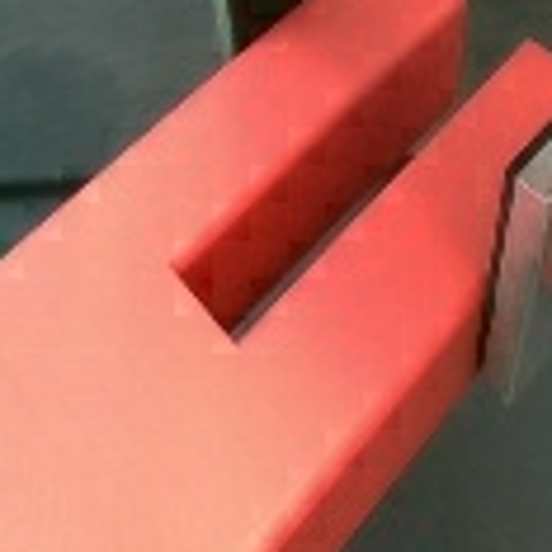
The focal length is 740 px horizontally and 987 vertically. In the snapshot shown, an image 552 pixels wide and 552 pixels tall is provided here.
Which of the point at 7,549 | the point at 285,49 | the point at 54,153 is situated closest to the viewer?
the point at 7,549

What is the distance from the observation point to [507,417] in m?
0.231

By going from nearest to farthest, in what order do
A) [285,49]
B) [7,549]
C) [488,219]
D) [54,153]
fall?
[7,549], [488,219], [285,49], [54,153]

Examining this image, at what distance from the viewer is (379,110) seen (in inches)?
5.99

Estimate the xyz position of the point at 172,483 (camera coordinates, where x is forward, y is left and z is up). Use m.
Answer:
(0.110, 0.015, -0.023)

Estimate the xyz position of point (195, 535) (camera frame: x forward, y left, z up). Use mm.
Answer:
(105, 11, -28)

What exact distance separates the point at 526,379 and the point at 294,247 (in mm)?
51

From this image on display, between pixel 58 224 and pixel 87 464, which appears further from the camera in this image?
pixel 58 224

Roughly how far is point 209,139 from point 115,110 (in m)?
0.155

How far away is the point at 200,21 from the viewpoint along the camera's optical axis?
282 millimetres

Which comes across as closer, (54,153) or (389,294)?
(389,294)

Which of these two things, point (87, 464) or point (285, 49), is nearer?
point (87, 464)

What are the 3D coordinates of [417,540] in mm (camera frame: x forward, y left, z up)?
(212, -42, -59)

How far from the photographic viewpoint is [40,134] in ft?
0.946

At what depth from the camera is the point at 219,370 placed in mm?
119

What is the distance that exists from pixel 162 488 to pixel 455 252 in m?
0.057

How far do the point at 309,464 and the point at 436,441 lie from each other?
5.09 inches

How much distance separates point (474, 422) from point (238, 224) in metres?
0.125

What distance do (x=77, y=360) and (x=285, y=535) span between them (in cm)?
4.0

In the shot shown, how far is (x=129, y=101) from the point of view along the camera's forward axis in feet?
0.938

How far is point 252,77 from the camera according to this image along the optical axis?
0.148 m

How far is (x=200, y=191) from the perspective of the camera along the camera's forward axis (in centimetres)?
13.7

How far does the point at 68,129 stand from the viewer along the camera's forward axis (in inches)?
11.32
